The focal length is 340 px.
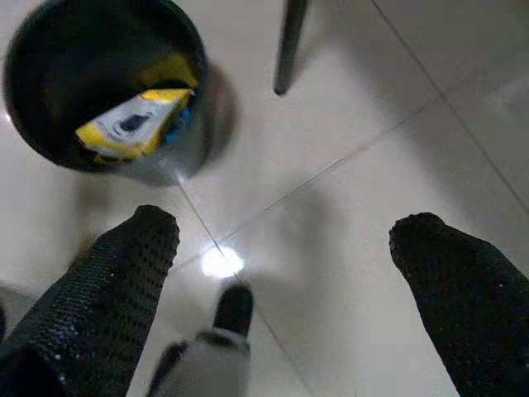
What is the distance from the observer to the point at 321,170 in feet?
2.117

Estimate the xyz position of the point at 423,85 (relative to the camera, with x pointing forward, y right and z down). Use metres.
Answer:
(0.672, 0.320, -0.223)

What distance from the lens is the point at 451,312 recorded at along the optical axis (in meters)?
0.076

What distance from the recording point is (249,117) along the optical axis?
655 mm

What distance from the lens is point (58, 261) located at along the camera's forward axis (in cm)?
62.3

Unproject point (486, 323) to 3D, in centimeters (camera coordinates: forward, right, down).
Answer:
(6.6, 4.4, 2.6)

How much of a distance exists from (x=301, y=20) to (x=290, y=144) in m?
0.243

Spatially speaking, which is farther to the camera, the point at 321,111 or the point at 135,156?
the point at 321,111

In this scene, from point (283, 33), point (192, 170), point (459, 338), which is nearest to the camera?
point (459, 338)

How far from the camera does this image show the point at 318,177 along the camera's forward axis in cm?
64.4

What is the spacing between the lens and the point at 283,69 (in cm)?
58.2

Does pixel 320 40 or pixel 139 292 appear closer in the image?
pixel 139 292

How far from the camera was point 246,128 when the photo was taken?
653 mm

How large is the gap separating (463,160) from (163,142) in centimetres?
57.6

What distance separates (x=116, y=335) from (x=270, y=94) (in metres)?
0.639

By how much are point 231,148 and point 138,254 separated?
0.582 metres

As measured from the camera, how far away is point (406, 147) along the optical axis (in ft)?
2.147

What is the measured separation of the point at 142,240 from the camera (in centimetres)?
8.3

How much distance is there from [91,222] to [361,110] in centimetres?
56.9

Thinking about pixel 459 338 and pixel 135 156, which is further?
pixel 135 156

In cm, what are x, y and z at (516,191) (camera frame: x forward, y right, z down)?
(65.3, 49.5, -0.8)

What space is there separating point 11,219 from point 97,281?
0.724m

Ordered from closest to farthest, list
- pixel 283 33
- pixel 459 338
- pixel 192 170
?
pixel 459 338, pixel 283 33, pixel 192 170
